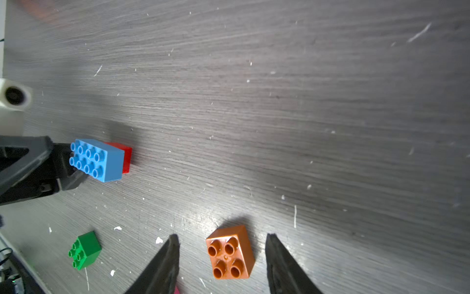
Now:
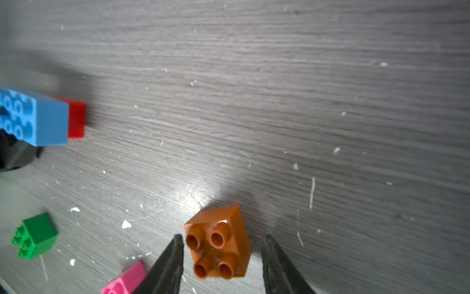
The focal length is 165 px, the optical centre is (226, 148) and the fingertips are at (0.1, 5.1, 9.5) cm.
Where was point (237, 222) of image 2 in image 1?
[243, 237]
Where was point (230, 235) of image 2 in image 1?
[238, 247]
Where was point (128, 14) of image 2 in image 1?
[166, 89]
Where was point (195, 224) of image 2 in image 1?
[213, 239]
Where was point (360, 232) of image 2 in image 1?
[329, 245]
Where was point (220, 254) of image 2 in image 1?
[231, 260]
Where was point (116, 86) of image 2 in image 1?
[155, 136]
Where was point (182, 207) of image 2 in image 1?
[203, 226]
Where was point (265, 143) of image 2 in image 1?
[261, 180]
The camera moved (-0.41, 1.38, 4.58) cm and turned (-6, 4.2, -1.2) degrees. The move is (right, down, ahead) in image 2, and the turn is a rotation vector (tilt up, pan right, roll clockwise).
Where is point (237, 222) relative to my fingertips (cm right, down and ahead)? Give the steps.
In image 1: (243, 237)
Lens distortion: small
Corrected for the turn = (243, 237) rotated by (6, -4.2, 1.2) degrees = (229, 216)
Disparity in x = 229 − 237 = -8 px, too small to triangulate
Depth ≈ 9.7 cm
Right of the camera ≈ 0.7 cm
Down from the camera ≈ 4.1 cm
From the fingertips = (right, down, depth) − fingertips = (0.7, 4.1, 9.7) − (0.1, 5.1, 9.5) = (0.6, -1.0, 0.2) cm
Between the fingers? maybe
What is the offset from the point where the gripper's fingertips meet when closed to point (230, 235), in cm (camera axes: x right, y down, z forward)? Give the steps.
In image 1: (238, 247)
Lens distortion: small, but non-square pixels can throw off triangulation
Depth ≈ 9.0 cm
Right of the camera ≈ 0.2 cm
Down from the camera ≈ 4.5 cm
From the fingertips = (right, down, depth) − fingertips = (0.2, 4.5, 9.0) − (0.1, 5.1, 9.5) = (0.1, -0.6, -0.5) cm
Between the fingers? yes
